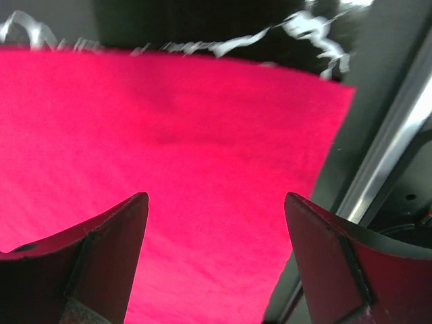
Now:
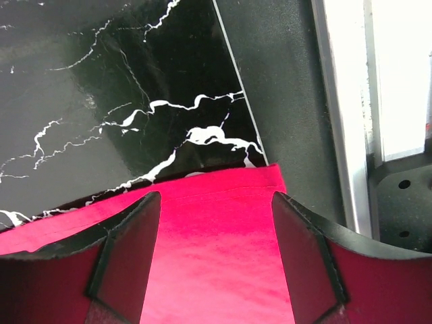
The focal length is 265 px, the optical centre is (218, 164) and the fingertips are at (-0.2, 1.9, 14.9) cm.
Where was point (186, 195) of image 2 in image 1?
[249, 85]
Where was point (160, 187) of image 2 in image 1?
[226, 65]
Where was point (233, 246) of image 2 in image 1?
[258, 156]
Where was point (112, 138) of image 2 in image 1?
out of view
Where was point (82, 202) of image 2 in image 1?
[132, 46]
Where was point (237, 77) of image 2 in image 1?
out of view
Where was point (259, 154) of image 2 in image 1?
[340, 72]
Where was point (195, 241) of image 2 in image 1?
[226, 138]
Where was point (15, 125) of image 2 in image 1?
out of view
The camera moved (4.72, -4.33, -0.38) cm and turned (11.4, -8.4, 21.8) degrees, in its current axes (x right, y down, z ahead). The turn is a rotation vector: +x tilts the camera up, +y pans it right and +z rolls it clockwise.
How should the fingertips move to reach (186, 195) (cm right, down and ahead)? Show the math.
In image 1: (249, 85)
Lens distortion: small
Corrected for the turn = (249, 85) rotated by (-11.4, 8.4, -21.8) degrees = (265, 125)
Shift in x = 265 - 186 = 79 px
Pixels from centre = 265 - 218 = 47 px
Depth = (focal length · move right - pixels from centre · move ahead) / shift = (265 · 4.72 - 47 · (-0.38)) / 79 = (1250.8 - (-17.86)) / 79 = 1268.66 / 79 = 16.1 cm
Right of the camera = (x - centre x) · depth / focal length = (186 - 218) · 16.1 / 265 = -1.9 cm
Down from the camera = (y - centre y) · depth / focal length = (195 - 164) · 16.1 / 265 = 1.9 cm
From the fingertips = (right, down, depth) - fingertips = (-1.9, 1.9, 16.1) - (-0.2, 1.9, 14.9) = (-1.7, 0.0, 1.2) cm
Would the fingertips close on that exact spot? maybe
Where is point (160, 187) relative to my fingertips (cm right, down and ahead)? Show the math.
In image 1: (226, 65)
Lens distortion: small
Corrected for the turn = (226, 65) rotated by (-11.4, 8.4, -21.8) degrees = (237, 117)
Shift in x = 237 - 160 = 77 px
Pixels from centre = 237 - 218 = 19 px
Depth = (focal length · move right - pixels from centre · move ahead) / shift = (265 · 4.72 - 19 · (-0.38)) / 77 = (1250.8 - (-7.22)) / 77 = 1258.02 / 77 = 16.3 cm
Right of the camera = (x - centre x) · depth / focal length = (160 - 218) · 16.3 / 265 = -3.6 cm
Down from the camera = (y - centre y) · depth / focal length = (187 - 164) · 16.3 / 265 = 1.4 cm
From the fingertips = (right, down, depth) - fingertips = (-3.6, 1.4, 16.3) - (-0.2, 1.9, 14.9) = (-3.4, -0.5, 1.4) cm
Would the fingertips close on that exact spot? maybe
